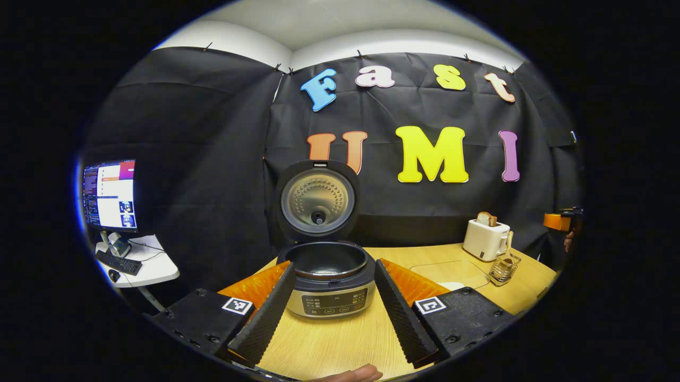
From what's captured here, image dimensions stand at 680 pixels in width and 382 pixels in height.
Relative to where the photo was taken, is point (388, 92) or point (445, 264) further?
point (388, 92)

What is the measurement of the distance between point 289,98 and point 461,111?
0.988 metres

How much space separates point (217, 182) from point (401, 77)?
3.734 feet

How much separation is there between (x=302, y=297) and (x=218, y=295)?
217mm

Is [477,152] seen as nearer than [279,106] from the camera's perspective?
Yes

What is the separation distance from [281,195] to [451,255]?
2.280ft

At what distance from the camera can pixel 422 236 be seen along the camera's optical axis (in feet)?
2.268

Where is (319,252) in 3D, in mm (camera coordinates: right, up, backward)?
(-53, -185, -424)

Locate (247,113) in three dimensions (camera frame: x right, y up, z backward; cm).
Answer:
(-53.1, 51.5, -76.5)

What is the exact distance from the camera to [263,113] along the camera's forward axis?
0.846 meters

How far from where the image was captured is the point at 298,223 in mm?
430

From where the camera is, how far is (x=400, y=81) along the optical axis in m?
0.656

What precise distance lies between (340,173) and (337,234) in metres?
0.190

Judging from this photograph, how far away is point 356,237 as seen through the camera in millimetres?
771

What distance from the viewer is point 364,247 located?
775mm

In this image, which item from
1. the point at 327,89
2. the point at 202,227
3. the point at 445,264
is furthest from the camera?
the point at 327,89

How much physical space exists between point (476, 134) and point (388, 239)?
0.705 metres

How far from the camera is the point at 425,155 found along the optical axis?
0.643m

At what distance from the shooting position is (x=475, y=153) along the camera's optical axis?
1.779 ft

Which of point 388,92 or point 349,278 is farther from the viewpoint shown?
point 388,92

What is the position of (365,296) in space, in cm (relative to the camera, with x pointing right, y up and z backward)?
(4.9, -22.0, -25.5)

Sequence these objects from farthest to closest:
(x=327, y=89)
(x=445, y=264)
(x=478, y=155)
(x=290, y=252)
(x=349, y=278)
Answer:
1. (x=327, y=89)
2. (x=478, y=155)
3. (x=445, y=264)
4. (x=290, y=252)
5. (x=349, y=278)

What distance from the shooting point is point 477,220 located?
52.4 centimetres
